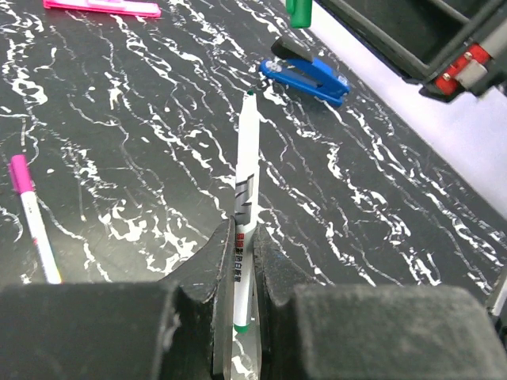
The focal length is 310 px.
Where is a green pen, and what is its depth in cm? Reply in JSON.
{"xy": [303, 19], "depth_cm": 15.2}
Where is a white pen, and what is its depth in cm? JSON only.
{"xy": [247, 168], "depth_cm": 12.6}
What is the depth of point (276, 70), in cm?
50.8
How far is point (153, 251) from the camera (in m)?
0.293
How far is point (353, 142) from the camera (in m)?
0.493
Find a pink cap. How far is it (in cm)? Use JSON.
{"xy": [18, 166], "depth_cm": 28.2}
